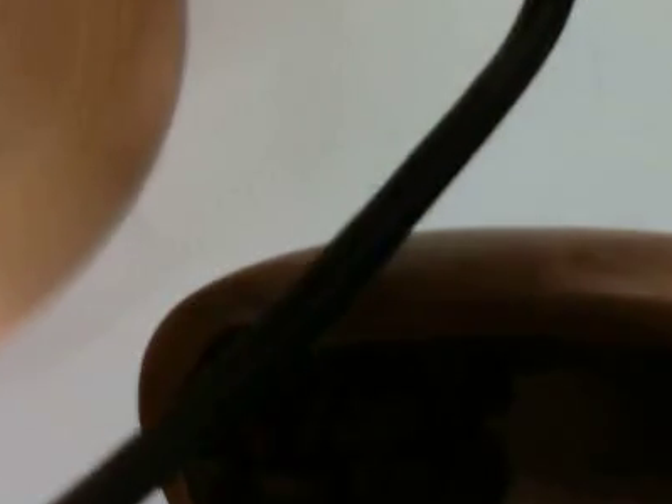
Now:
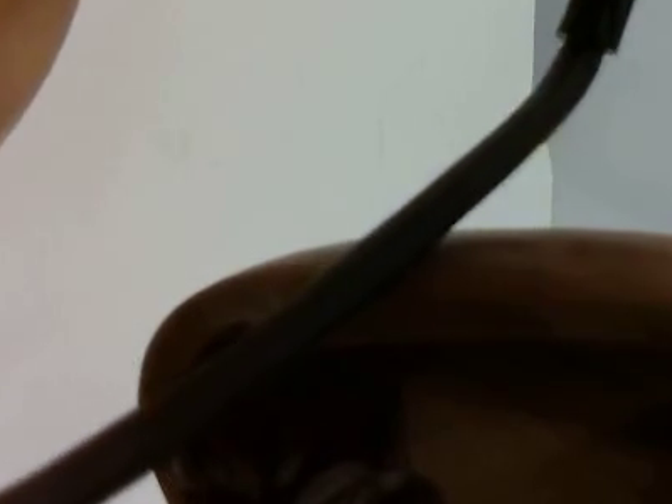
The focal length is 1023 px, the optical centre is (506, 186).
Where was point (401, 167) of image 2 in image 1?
[622, 95]
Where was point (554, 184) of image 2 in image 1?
out of view
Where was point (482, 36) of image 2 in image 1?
out of view
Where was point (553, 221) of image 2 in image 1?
out of view
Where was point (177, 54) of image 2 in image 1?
[363, 39]
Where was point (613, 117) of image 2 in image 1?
out of view
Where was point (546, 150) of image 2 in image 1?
out of view
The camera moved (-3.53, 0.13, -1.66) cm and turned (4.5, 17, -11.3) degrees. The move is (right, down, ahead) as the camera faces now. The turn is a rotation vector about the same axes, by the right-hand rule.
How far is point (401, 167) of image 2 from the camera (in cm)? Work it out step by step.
In image 1: (622, 95)
Lens distortion: small
Corrected for the turn = (622, 95) rotated by (-4.5, -17, 11.3) degrees = (326, 170)
Shift in x = 326 − 401 = -75 px
Pixels from centre = 326 − 506 = -180 px
Depth = (focal length × move right − pixels from centre × move ahead) ÷ shift = (1023 × (-3.53) − (-180) × (-1.66)) ÷ (-75) = (-3611.19 − 298.8) ÷ (-75) = -3909.99 ÷ (-75) = 52.1 cm
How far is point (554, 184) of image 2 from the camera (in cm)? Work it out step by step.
In image 1: out of view, so can't triangulate
Estimated depth ≈ 67.8 cm
